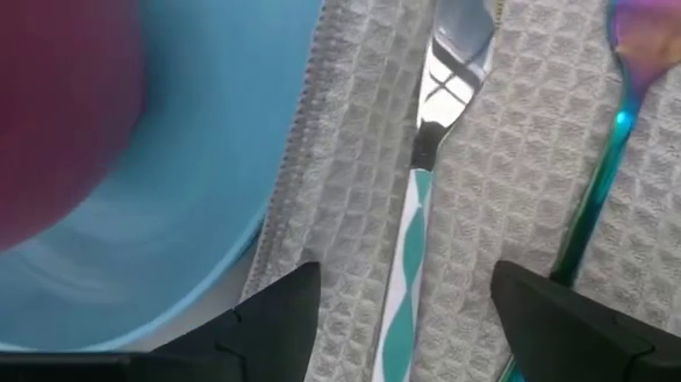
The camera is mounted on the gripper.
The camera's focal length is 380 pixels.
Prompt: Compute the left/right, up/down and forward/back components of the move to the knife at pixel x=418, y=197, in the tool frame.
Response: 2 mm right; 22 mm up; 6 mm forward

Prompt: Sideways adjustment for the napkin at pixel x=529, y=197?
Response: 31 mm right

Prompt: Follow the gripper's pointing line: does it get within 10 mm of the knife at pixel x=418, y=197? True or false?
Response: false

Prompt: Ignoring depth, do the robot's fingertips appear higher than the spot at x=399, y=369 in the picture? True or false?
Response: true

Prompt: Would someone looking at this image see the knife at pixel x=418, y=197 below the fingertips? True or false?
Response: false

